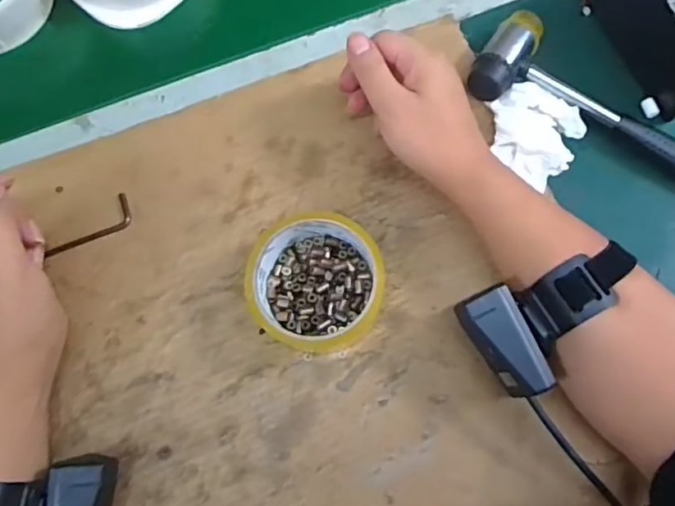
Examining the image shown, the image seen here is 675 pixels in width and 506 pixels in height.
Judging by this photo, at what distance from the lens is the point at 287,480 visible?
1.197 feet

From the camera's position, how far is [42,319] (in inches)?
13.91

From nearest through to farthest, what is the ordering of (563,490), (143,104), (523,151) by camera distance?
(563,490) < (523,151) < (143,104)

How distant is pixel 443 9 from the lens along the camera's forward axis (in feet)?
1.504

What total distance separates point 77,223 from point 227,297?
12.5 cm

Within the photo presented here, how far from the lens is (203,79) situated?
0.457 m

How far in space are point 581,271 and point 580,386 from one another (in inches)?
2.84

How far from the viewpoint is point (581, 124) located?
0.401 m

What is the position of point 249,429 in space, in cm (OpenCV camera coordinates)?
(-5.8, 11.8, 37.6)

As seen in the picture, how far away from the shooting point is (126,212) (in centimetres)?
42.3

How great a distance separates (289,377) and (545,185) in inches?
9.34

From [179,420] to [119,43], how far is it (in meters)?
0.359

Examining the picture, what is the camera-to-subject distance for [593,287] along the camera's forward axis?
0.316m

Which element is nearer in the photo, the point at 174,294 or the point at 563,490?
the point at 563,490

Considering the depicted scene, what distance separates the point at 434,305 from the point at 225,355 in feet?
0.503

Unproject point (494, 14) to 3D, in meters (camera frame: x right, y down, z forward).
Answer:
(0.138, -0.210, 0.456)

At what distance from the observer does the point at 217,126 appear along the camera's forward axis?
0.437 m

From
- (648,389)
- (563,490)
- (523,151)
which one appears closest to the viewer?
(648,389)

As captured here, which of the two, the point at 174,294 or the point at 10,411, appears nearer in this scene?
the point at 10,411

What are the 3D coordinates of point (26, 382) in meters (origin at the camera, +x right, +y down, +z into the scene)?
(-0.189, 0.079, 0.351)

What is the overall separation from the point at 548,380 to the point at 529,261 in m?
0.074

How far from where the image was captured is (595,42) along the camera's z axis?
455 millimetres

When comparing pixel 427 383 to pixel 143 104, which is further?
pixel 143 104
